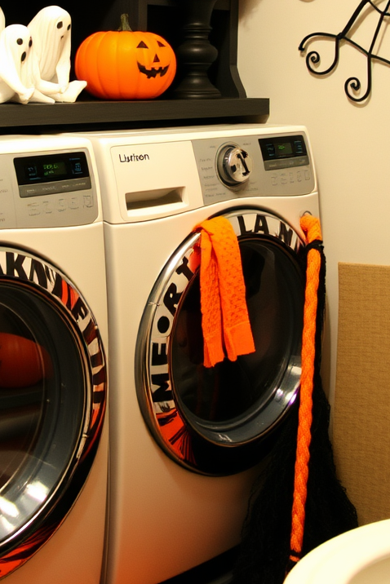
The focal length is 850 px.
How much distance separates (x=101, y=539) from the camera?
161cm

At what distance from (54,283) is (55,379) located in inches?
7.7

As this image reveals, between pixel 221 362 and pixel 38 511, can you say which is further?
pixel 221 362

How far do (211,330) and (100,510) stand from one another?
15.4 inches

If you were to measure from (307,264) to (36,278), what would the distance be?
28.6 inches

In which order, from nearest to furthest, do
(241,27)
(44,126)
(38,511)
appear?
(38,511) < (44,126) < (241,27)

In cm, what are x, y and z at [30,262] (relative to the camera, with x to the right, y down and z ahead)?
(-27, -5, 136)

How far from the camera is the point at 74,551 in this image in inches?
61.0

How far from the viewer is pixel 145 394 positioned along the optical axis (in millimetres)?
1599

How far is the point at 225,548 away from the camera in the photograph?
190 cm

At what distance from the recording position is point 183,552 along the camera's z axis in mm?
1802

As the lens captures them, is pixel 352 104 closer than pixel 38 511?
No

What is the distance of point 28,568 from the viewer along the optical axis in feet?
4.82

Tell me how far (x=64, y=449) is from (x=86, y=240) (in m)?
0.37

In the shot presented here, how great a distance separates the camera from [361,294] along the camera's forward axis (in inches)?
78.9

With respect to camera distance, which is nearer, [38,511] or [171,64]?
[38,511]

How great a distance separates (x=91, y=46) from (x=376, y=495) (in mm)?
1206

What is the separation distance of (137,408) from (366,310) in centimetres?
66

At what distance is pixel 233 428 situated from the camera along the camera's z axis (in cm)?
187

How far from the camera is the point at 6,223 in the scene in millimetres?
1350

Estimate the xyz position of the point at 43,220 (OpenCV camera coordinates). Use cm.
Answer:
(-25, -12, 140)

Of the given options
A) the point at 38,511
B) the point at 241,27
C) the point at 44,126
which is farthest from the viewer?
the point at 241,27

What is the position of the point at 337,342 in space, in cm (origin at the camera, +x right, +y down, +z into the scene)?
(34, 12, 207)
